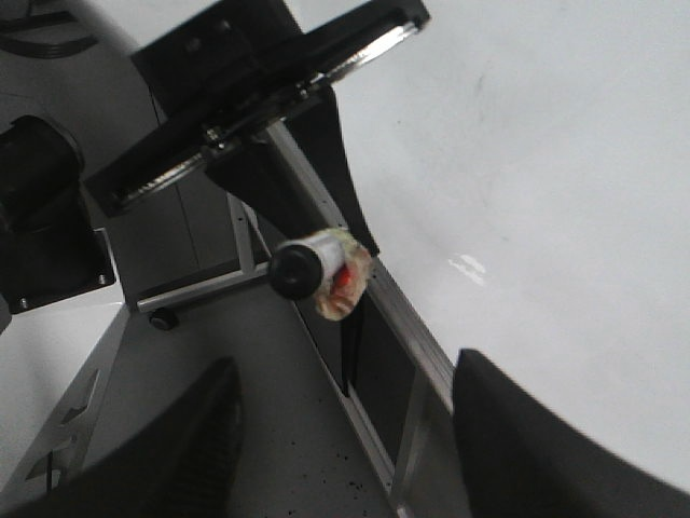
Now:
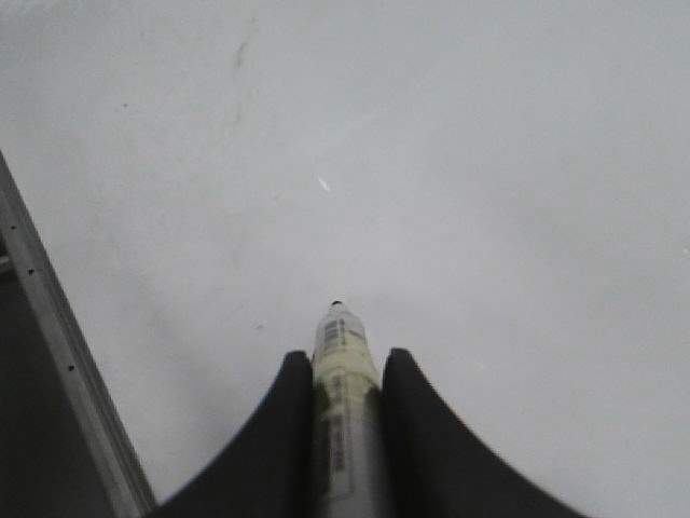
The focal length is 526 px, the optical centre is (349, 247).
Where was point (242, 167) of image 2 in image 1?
[485, 148]
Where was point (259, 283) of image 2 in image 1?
[501, 214]
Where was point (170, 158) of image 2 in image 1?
[433, 149]
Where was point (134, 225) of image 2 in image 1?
[408, 192]
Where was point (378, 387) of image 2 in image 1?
on the gripper
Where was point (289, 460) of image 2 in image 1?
on the gripper
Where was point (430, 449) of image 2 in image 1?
on the gripper
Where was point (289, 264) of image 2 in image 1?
[522, 200]
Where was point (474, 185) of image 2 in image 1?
[652, 137]
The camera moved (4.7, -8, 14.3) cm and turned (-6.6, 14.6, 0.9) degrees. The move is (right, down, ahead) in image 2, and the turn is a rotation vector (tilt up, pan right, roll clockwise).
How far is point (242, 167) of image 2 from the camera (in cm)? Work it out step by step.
Match in image 1: (485, 148)
Lens distortion: small
Corrected for the turn = (485, 148) rotated by (6.6, -14.6, -0.9) degrees = (348, 86)
Disparity in x = 348 − 242 = 106 px
Pixels from centre = 348 − 349 = -1 px
Depth = (focal length × move right − pixels from centre × move ahead) / disparity = (526 × 4.7 − (-1) × 14.3) / 106 = (2472.2 − (-14.3)) / 106 = 2486.5 / 106 = 23.5 cm
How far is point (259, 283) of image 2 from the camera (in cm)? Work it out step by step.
Match in image 1: (501, 214)
Lens distortion: small
Corrected for the turn = (501, 214) rotated by (6.6, -14.6, -0.9) degrees = (363, 153)
Disparity in y = 153 − 283 = -130 px
Pixels from centre = 153 − 247 = -94 px
Depth = (focal length × move down − pixels from centre × move ahead) / disparity = (526 × (-8) − (-94) × 14.3) / (-130) = (-4208 − (-1344.2)) / (-130) = -2863.8 / (-130) = 22.0 cm
